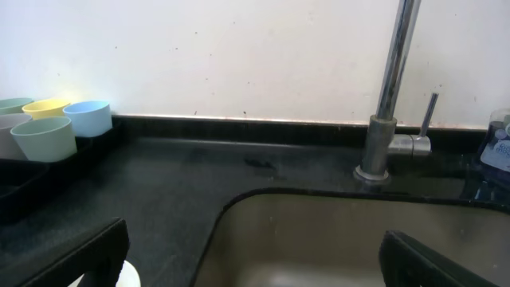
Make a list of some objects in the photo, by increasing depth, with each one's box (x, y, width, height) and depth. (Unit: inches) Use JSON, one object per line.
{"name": "black tray", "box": [0, 123, 122, 100], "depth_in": 13.2}
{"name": "metal faucet", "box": [355, 0, 83, 183], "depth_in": 14.8}
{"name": "gray cup", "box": [10, 116, 66, 46], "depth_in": 15.1}
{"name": "clear soap bottle", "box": [478, 108, 32, 70], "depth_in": 15.6}
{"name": "sink basin", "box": [194, 194, 316, 93], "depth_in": 16.7}
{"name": "blue cup", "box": [63, 100, 49, 37], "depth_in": 18.2}
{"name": "yellow cup", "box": [22, 99, 48, 21], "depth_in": 19.9}

